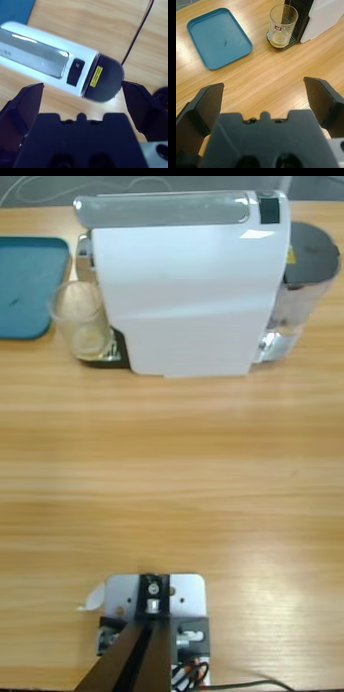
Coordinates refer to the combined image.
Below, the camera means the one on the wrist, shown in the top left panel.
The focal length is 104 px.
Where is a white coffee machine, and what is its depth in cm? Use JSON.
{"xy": [42, 58], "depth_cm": 18.2}
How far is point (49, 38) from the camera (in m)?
0.195
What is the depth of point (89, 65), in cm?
17.7
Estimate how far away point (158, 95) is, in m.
0.358
